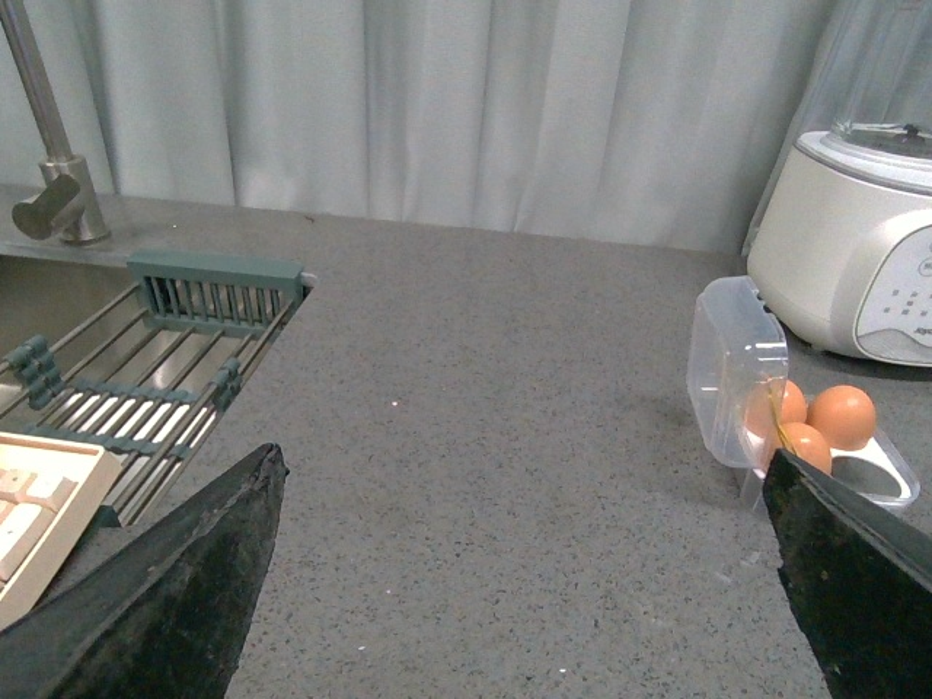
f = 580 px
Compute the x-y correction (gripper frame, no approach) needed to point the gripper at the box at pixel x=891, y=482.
Right by 25.9 centimeters / down by 17.9 centimeters.
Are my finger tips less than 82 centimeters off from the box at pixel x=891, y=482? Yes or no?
Yes.
